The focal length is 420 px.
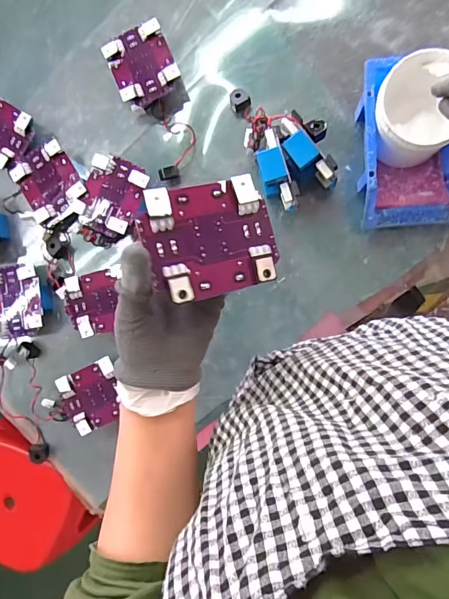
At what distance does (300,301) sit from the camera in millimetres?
550

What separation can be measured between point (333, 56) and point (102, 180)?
1.118 feet

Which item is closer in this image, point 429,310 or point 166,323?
point 166,323

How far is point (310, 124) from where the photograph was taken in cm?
48.3

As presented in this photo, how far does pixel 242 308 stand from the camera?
0.560 metres

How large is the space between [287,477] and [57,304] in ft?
1.584

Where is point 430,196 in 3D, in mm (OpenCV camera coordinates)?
(244, -123, 492)

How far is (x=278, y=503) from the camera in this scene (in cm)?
19.9

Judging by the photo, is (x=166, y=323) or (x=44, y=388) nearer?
(x=166, y=323)

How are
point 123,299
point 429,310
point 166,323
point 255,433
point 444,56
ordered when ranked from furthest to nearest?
point 429,310, point 444,56, point 166,323, point 123,299, point 255,433

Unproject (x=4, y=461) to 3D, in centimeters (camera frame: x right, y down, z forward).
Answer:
(-52.3, 38.6, 98.8)

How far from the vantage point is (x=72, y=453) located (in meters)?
0.603

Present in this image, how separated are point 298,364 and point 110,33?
53.5cm

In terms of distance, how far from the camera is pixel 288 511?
19.1cm

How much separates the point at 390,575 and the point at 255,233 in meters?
0.224

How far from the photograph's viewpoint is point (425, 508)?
165 mm

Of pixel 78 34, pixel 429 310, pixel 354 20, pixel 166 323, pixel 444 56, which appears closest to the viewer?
pixel 166 323

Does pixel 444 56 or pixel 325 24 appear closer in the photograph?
pixel 444 56

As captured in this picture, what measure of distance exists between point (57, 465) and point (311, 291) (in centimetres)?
44.8

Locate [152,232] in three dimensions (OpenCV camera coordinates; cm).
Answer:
(-5.0, -4.7, 29.1)

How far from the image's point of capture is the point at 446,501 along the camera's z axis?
164 mm

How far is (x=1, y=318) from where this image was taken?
584mm

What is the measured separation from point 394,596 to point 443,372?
11.7 cm
